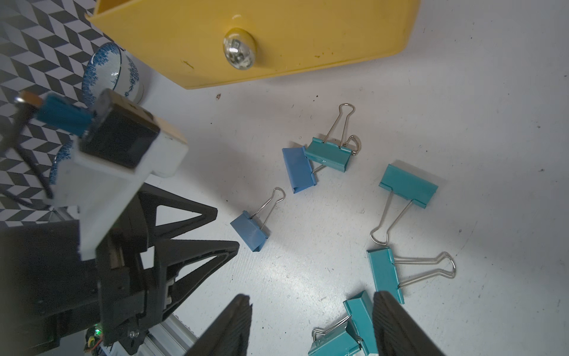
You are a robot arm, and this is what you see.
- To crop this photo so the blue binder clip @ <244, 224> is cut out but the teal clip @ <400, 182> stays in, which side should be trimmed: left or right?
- left
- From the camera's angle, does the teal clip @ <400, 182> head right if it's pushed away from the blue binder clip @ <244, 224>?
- yes
